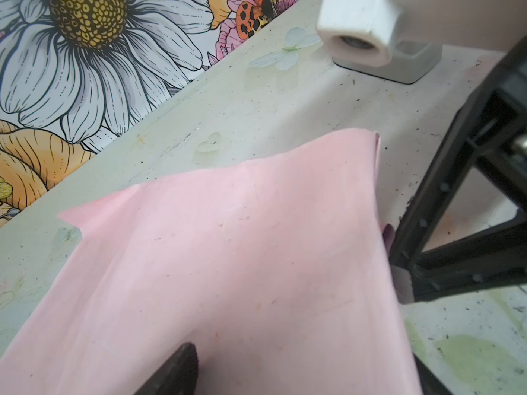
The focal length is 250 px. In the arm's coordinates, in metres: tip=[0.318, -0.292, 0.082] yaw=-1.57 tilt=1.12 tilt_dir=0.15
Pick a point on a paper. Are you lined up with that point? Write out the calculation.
Paper: pixel (254, 251)
Going straight down, the gripper lands at: (291, 360)
Gap right in the image ~ -0.014 m
Gap up in the image ~ 0.041 m
Image right, in the arm's axes = (cos(yaw), sin(yaw)) = (cos(-1.57), sin(-1.57)) = (0.001, -1.000)
Image up, in the arm's axes = (-sin(yaw), cos(yaw)) = (1.000, 0.001)
Move = gap right * image right + gap up * image up = -0.014 * (0.001, -1.000) + 0.041 * (1.000, 0.001) = (0.041, 0.014) m
New position = tip + move = (0.318, -0.292) + (0.041, 0.014) = (0.359, -0.278) m
Distance to move = sqrt(0.041**2 + 0.014**2) = 0.043 m
Lined up (within 0.02 m)? 0.043 >= 0.02, so no
